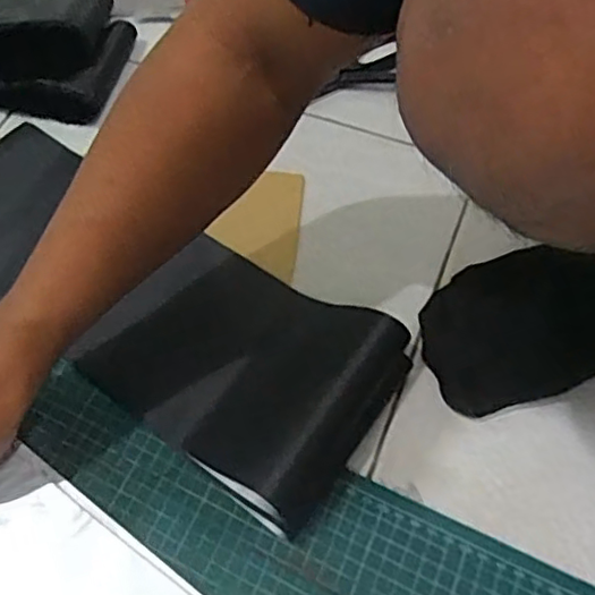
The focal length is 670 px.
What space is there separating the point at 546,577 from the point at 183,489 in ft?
0.706

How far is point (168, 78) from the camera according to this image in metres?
0.319

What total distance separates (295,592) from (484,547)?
0.377 ft

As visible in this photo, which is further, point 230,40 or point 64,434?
point 64,434

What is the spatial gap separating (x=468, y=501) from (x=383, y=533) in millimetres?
57

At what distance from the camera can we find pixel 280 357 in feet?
1.482

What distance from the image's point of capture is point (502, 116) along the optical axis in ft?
0.585

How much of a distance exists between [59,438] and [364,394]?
202 mm

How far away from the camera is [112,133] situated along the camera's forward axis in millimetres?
337

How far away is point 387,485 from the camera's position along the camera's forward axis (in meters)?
0.446

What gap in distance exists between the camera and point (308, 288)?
20.08 inches

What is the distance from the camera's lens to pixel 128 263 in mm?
357

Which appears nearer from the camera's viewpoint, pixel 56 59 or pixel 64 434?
pixel 64 434

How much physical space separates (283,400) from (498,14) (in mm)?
303

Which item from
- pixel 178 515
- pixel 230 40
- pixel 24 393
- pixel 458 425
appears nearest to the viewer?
pixel 230 40

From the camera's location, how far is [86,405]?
443 mm

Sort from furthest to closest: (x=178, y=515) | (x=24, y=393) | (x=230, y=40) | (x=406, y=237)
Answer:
1. (x=406, y=237)
2. (x=178, y=515)
3. (x=24, y=393)
4. (x=230, y=40)

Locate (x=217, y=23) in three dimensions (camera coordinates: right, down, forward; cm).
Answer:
(-3.9, -12.9, 30.7)

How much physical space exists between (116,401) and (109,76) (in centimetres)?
30.3

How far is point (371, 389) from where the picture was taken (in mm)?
443

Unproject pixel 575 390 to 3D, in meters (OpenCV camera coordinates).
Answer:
(0.173, 0.059, 0.480)

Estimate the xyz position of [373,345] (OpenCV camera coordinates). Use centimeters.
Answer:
(4.5, 3.0, 45.3)

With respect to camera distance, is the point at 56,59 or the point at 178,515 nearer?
the point at 178,515
